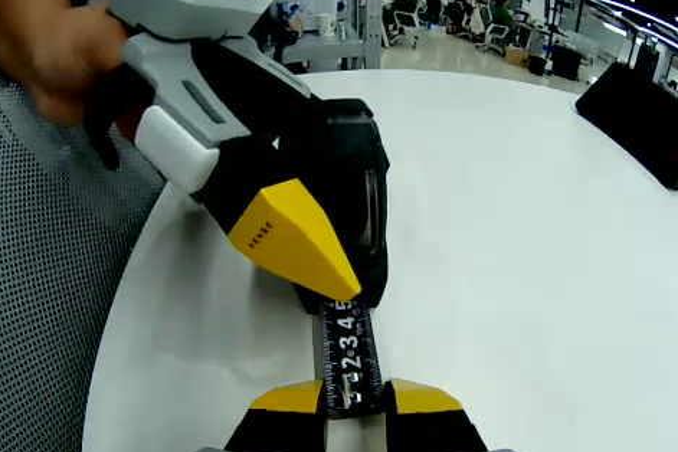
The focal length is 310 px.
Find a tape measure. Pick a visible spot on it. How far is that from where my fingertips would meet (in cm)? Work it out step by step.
Where the fingertips would meet: at (355, 378), depth ~ 12.5 cm
Tape measure: at (353, 380), depth ~ 11.0 cm
Forward = object depth - fingertip depth = 11.0 - 12.5 = -1.5 cm
Right of the fingertips ~ -0.1 cm
Down from the fingertips ~ -0.6 cm
Total distance = sqrt(forward**2 + right**2 + down**2) = sqrt((-1.5)**2 + (-0.1)**2 + (-0.6)**2) = 1.6 cm
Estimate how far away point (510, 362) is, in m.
0.126
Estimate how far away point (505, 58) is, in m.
3.355
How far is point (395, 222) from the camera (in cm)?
19.4
